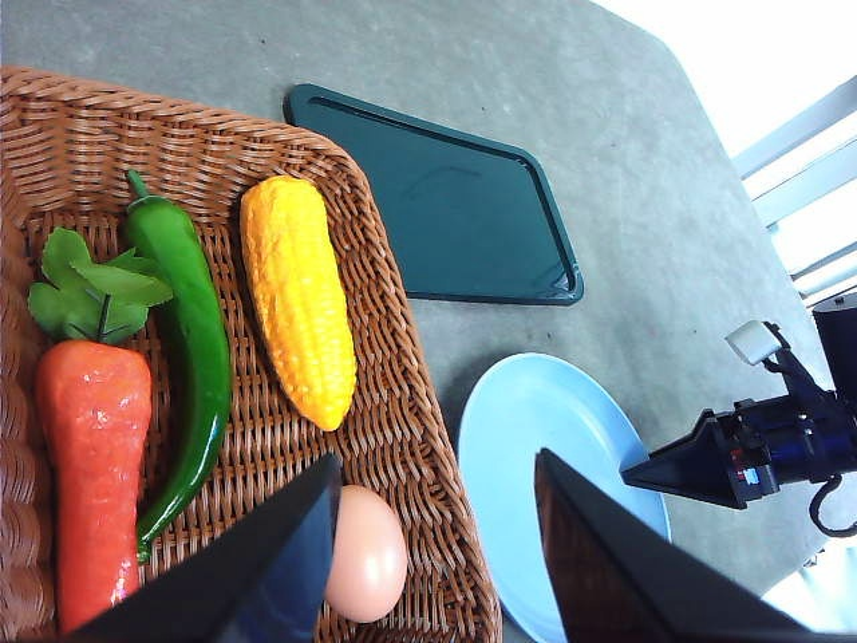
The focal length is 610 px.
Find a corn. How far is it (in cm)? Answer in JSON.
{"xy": [297, 299], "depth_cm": 30.2}
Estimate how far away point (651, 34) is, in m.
1.065
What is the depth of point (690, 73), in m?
1.176
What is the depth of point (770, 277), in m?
0.910
